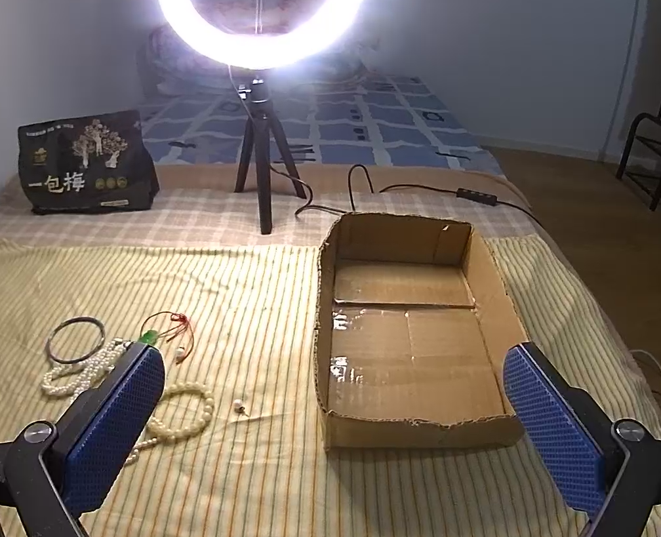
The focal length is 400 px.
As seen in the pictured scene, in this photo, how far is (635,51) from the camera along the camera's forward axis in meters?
1.41

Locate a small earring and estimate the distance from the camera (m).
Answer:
[238,408], 0.320 m

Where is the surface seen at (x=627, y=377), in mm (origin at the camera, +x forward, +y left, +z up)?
(333, -314, -126)

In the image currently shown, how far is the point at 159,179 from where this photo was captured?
0.65 meters

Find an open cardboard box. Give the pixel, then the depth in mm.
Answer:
[412,338], 387 mm

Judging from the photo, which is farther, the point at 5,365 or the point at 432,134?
the point at 432,134

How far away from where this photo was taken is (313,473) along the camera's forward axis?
280 millimetres

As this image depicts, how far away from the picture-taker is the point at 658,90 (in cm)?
150.4

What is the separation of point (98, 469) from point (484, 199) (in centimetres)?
65.3

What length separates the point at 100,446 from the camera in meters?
0.07

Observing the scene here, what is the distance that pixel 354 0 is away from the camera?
0.41 meters

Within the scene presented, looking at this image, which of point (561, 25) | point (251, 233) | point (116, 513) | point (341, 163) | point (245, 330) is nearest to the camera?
point (116, 513)

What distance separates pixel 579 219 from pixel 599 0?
1.14 metres

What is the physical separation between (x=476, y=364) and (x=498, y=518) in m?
0.15

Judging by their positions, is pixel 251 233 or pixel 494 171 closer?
pixel 251 233

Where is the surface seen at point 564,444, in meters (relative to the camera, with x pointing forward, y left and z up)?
(0.072, -0.051, -0.040)

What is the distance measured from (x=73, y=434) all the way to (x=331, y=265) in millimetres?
373

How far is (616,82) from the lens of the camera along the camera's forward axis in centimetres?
153.6

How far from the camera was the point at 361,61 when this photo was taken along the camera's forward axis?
1.14 metres
